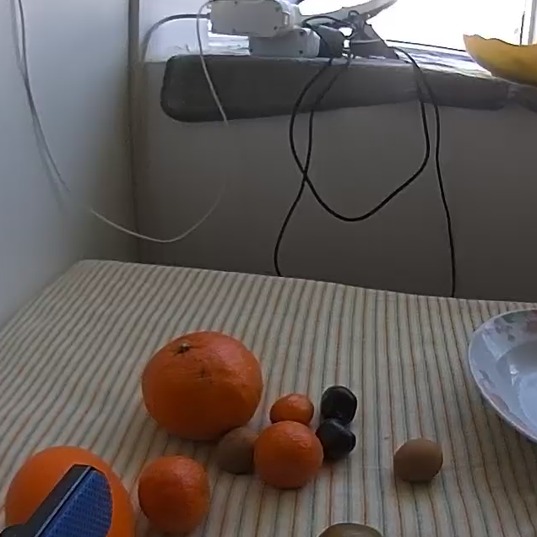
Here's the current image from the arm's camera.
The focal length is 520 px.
- Measure how far the windowsill located at <254, 85> and the large orange located at <203, 387> are from each other. Use a full sentence.
- The direct distance between the windowsill located at <254, 85> and the large orange located at <203, 387> works out to 421 mm.
- How wide is the large orange located at <203, 387> where the fingers would close on it? Use a full sentence.
- A gripper closing on the large orange located at <203, 387> needs an opening of about 71 mm.
- Let me know the depth of the windowsill located at <254, 85>. Use a full sentence.
- The range from the camera to the windowsill located at <254, 85> is 565 mm.
